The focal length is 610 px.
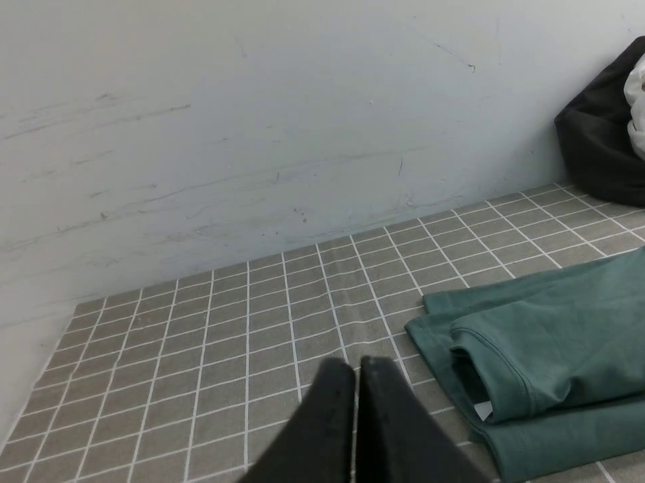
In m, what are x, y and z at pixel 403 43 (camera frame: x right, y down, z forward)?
(0.094, -0.231, 0.709)

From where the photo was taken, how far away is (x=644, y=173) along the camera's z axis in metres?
0.663

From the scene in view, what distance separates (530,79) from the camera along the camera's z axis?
2.432 feet

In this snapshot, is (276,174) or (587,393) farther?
(276,174)

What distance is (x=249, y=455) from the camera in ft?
1.591

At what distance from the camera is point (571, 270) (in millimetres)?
588

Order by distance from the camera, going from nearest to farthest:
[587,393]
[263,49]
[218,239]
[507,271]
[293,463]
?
1. [293,463]
2. [587,393]
3. [507,271]
4. [263,49]
5. [218,239]

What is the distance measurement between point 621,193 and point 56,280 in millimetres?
716

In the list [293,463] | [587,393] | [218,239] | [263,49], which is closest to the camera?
[293,463]

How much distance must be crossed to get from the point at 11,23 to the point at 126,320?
355 mm

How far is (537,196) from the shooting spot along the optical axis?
769mm

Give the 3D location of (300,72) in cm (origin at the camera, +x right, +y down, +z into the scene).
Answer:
(-2.5, -19.8, 71.3)

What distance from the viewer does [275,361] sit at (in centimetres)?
59.5

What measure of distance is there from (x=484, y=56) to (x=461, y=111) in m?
0.068

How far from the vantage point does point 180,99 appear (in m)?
0.717

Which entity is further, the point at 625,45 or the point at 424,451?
the point at 625,45

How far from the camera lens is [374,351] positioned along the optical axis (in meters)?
0.569

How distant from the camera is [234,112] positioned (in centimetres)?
73.1

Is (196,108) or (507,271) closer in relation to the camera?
(507,271)

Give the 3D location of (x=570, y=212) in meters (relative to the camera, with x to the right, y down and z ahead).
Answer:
(0.292, -0.034, 0.707)

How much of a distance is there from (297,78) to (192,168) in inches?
6.74

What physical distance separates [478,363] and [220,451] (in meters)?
0.225

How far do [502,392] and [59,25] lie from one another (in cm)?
58.8
